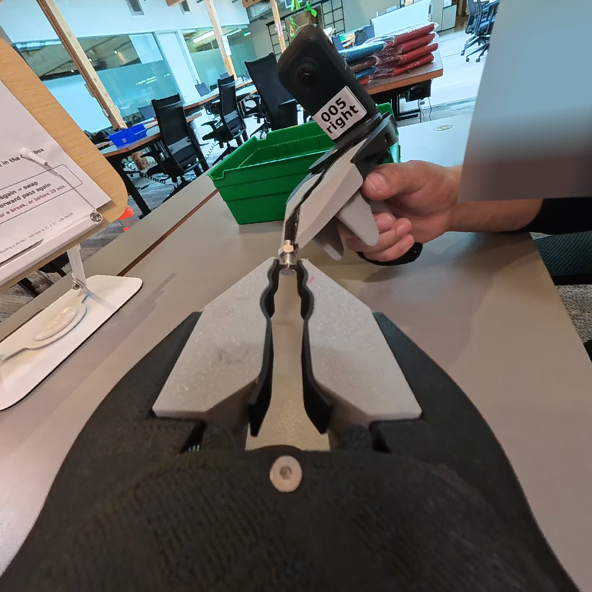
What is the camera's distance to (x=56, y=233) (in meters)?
0.300

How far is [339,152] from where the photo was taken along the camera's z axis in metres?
0.212

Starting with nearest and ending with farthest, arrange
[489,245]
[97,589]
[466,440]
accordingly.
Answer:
[97,589] → [466,440] → [489,245]

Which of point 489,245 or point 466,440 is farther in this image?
point 489,245

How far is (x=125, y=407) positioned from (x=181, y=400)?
0.013m

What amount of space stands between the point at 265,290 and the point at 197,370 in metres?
0.042

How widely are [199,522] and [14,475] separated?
0.326 metres

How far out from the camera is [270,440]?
0.207m

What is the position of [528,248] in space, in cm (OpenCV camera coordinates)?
(23.7, -4.9, 28.1)

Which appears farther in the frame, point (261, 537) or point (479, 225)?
point (479, 225)

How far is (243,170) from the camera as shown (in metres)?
0.408

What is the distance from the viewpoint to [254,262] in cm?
39.5

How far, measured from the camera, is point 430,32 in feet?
4.704

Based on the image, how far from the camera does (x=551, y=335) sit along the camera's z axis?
0.213 m

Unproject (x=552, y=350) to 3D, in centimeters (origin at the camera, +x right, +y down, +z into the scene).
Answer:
(18.7, 3.9, 20.5)

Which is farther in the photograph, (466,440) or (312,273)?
(312,273)

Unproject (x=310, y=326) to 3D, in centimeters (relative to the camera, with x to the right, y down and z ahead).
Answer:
(0.5, 1.0, 9.0)

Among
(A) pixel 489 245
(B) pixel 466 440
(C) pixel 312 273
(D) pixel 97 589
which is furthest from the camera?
(A) pixel 489 245

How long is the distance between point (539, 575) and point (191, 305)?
0.359 m

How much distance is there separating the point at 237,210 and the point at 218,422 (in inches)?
18.04

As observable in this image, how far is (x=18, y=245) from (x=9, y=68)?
20.2 centimetres

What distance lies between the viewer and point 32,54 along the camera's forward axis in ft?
15.320

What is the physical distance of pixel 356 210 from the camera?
182mm
